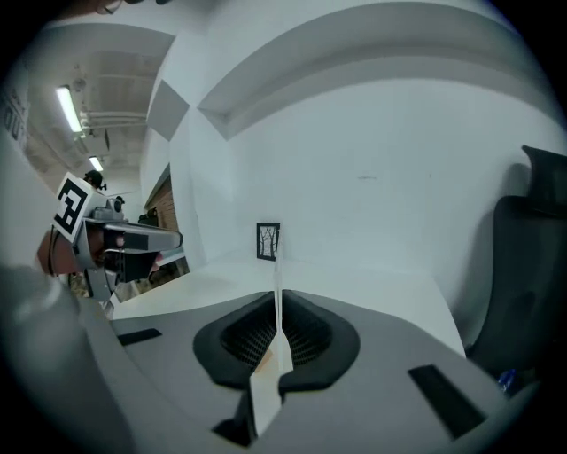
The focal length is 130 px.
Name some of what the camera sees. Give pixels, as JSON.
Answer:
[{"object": "black chair", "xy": [532, 275]}, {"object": "thin pale card", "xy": [267, 395]}]

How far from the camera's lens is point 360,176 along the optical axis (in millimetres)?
331

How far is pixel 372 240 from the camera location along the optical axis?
349 mm

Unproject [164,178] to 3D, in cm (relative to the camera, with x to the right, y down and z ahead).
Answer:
(-134.5, -54.0, 119.6)

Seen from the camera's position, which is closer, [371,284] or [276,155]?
[371,284]

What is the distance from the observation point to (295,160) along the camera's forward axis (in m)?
0.425

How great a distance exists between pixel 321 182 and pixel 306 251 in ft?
0.801

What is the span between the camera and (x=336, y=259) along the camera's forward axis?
0.423 metres

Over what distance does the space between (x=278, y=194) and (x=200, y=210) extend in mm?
338

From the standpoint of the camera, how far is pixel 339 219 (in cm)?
39.2

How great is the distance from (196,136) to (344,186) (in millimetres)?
631

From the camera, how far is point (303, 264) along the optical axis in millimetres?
484

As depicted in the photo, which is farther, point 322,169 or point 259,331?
point 322,169

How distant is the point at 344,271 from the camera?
40.3cm

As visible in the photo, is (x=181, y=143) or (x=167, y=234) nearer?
(x=167, y=234)

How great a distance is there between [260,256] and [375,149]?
55.3 cm

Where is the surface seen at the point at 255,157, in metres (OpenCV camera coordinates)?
(-0.109, -0.282, 0.512)

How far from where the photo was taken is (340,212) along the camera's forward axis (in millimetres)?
385
